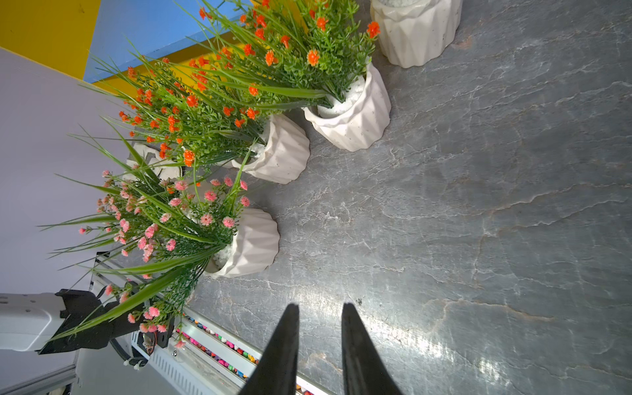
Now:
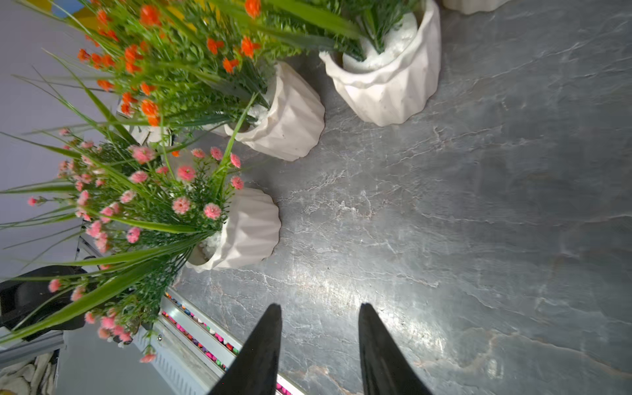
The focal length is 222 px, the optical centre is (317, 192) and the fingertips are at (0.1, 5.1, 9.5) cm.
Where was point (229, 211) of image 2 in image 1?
[239, 224]
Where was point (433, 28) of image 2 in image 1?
[374, 85]
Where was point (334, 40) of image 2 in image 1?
[307, 100]
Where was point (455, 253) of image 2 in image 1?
[413, 243]
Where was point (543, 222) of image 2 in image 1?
[470, 212]
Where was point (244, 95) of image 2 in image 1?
[247, 138]
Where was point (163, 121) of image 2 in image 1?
[195, 162]
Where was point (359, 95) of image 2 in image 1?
[330, 132]
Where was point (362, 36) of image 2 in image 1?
[328, 94]
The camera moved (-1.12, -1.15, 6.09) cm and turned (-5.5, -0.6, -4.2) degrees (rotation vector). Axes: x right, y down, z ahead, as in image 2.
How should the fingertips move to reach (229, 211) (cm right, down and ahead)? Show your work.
Match in image 1: (239, 224)
Lens distortion: small
With the camera's turn undone = (239, 224) rotated by (5.5, 0.6, 4.2) degrees = (241, 197)
Disparity in y = 197 − 211 = -14 px
Pixels from centre = 197 − 192 = 5 px
Depth = (focal length × move down − pixels from centre × move ahead) ÷ disparity = (222 × (-1.15) − 5 × 6.09) ÷ (-14) = (-255.3 − 30.45) ÷ (-14) = -285.75 ÷ (-14) = 20.4 cm
Right of the camera = (x − centre x) × depth ÷ focal length = (229 − 317) × 20.4 ÷ 222 = -8.1 cm
Down from the camera = (y − centre y) × depth ÷ focal length = (211 − 192) × 20.4 ÷ 222 = 1.7 cm
Offset = (right, down, depth) − fingertips = (-8.1, 1.7, 20.4) − (0.1, 5.1, 9.5) = (-8.2, -3.4, 10.9) cm
Between the fingers? no
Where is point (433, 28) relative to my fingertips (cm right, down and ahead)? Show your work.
Match in image 1: (374, 85)
Lens distortion: small
With the camera's turn undone = (374, 85) rotated by (5.5, 0.6, 4.2) degrees = (388, 62)
Disparity in x = 388 − 433 = -45 px
Pixels from centre = 388 − 317 = 71 px
Depth = (focal length × move right − pixels from centre × move ahead) ÷ disparity = (222 × (-1.12) − 71 × 6.09) ÷ (-45) = (-248.64 − 432.39) ÷ (-45) = -681.03 ÷ (-45) = 15.1 cm
Right of the camera ≈ 7.9 cm
Down from the camera ≈ -10.4 cm
Offset = (right, down, depth) − fingertips = (7.9, -10.4, 15.1) − (0.1, 5.1, 9.5) = (7.8, -15.5, 5.6) cm
Between the fingers? no
